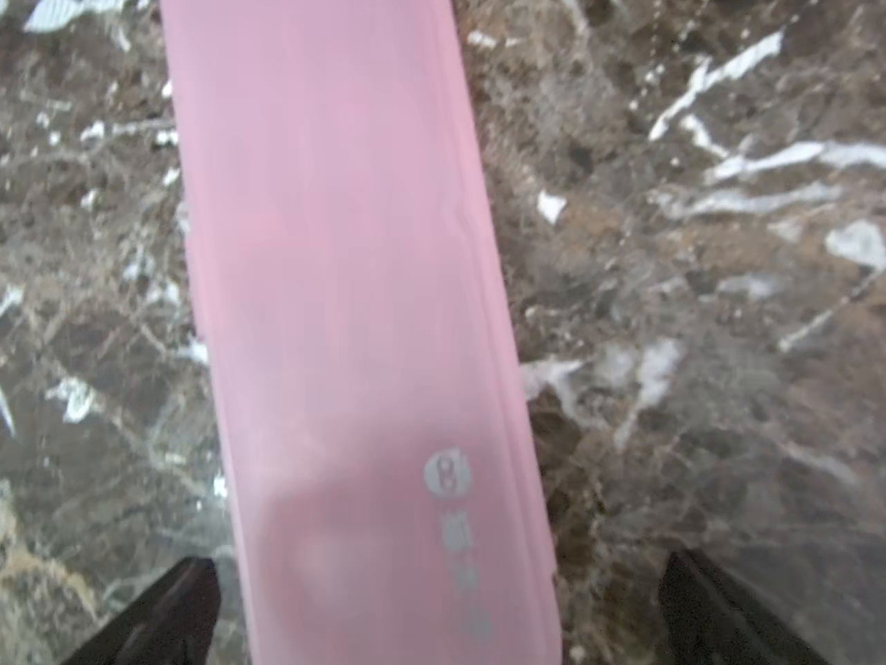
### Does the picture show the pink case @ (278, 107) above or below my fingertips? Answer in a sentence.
The pink case @ (278, 107) appears above the fingertips in the picture.

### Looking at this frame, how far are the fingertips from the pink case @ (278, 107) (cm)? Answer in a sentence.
The pink case sits 11.8 cm from the gripper's fingertips.

